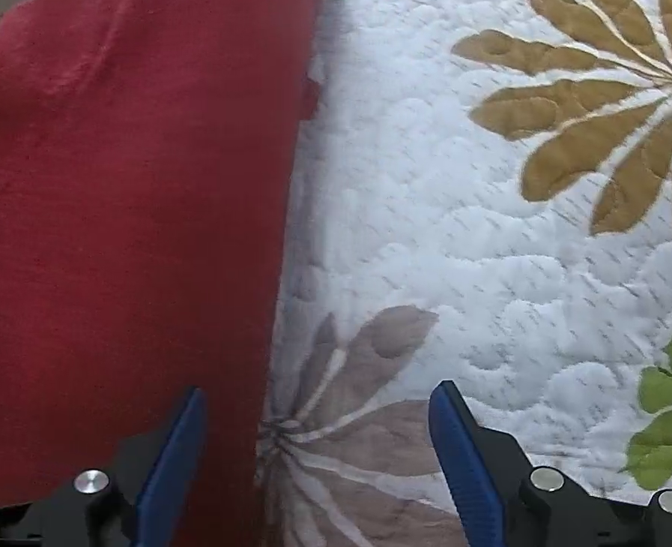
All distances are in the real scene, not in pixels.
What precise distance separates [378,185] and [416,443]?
103 mm

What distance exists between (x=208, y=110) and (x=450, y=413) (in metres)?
0.143

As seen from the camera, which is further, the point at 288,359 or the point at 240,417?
the point at 288,359

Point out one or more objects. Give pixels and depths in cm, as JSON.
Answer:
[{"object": "bed", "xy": [579, 286], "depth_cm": 14.1}, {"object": "red sweater", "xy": [121, 210], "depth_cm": 15.5}]

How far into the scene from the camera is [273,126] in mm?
187

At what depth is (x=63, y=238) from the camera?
0.484 ft

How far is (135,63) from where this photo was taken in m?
0.172

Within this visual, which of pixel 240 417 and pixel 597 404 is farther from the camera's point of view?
pixel 240 417

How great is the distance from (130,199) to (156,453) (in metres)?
0.103

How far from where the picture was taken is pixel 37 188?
14.8 centimetres

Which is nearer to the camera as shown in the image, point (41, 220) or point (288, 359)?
point (41, 220)

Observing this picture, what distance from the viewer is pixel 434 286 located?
0.166 metres

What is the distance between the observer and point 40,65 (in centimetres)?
16.1

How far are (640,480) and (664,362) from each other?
3.8 centimetres

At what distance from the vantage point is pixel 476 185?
0.552 ft

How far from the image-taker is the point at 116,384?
142mm

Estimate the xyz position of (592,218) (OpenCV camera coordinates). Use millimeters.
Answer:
(90, -19, 143)

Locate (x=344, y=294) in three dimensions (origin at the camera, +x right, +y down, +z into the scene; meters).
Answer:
(0.003, 0.008, 0.186)
